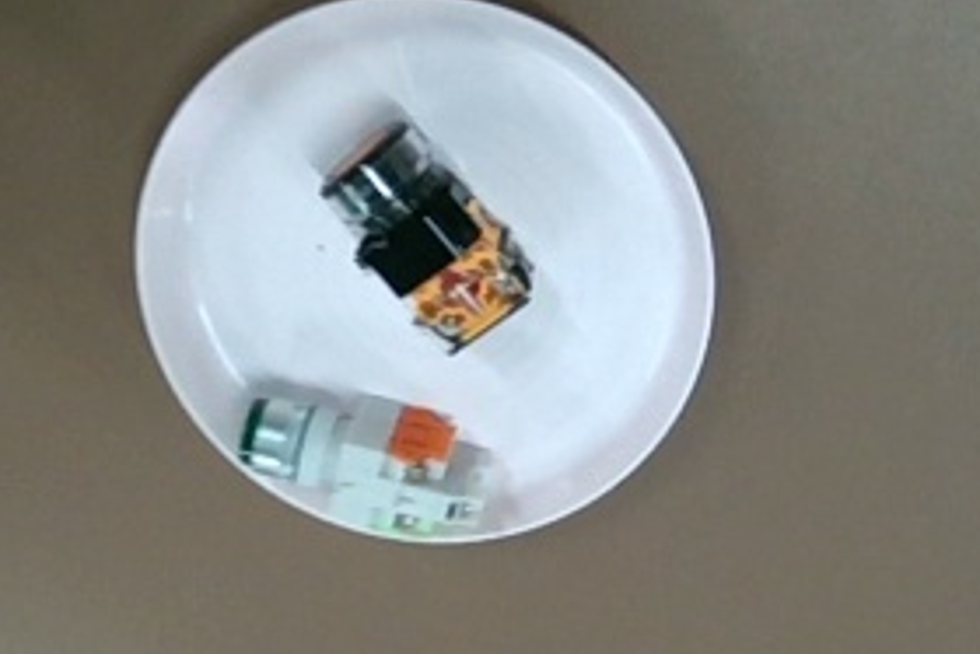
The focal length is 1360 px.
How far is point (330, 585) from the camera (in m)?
0.500
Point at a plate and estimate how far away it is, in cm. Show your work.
Position in the image: (260, 302)
Opposite edges: (138, 267), (712, 267)
Apparent size = 712 - 138 = 574 px
True size ~ 18.4 cm
Distance from the camera = focal length * true size / apparent size = 1360 * 18.4 / 574 = 43.6 cm
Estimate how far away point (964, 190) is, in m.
0.411
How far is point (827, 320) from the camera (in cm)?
43.4
